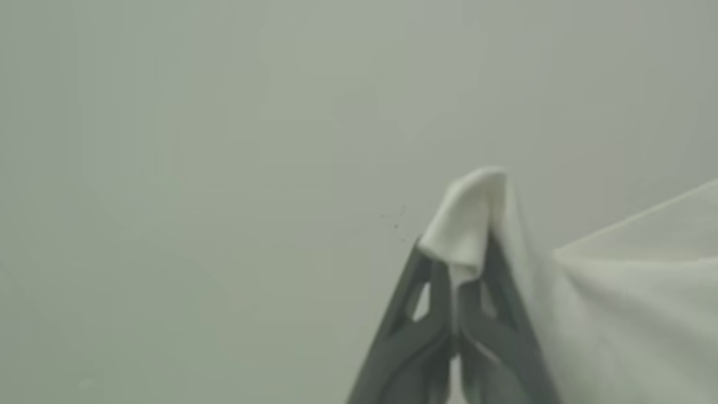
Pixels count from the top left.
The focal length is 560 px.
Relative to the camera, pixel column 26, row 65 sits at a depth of 44.4 cm.
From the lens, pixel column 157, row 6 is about 44.2 cm away.
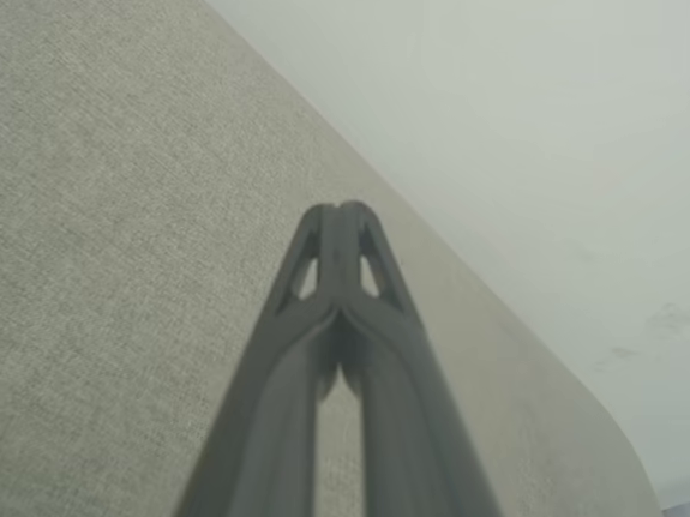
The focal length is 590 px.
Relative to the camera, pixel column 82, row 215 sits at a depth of 22.2 cm.
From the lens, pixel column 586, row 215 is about 73.5 cm away.
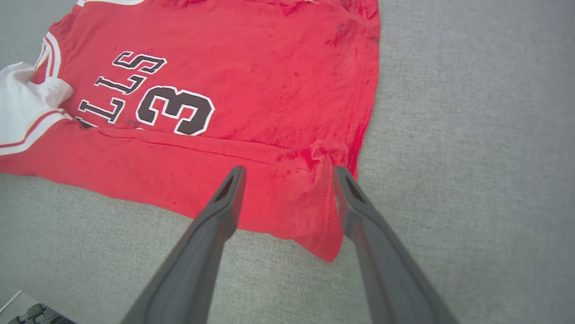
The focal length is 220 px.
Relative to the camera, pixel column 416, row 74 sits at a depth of 19.7 cm.
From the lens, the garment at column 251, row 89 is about 21.1 cm away.
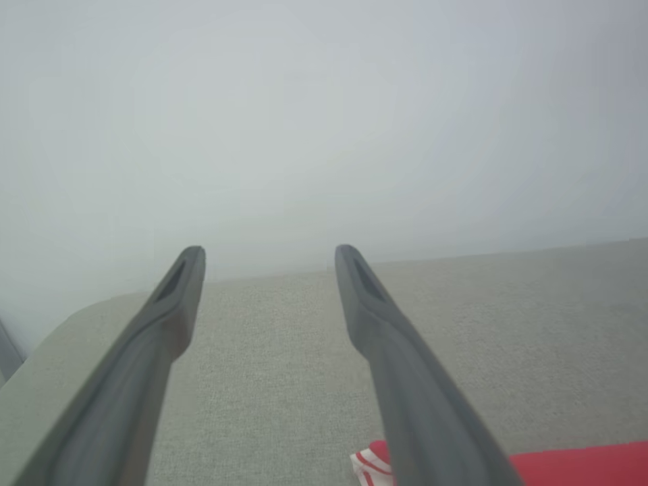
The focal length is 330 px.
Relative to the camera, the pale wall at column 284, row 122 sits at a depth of 55.7 cm.
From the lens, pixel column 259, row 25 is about 48.8 cm away.
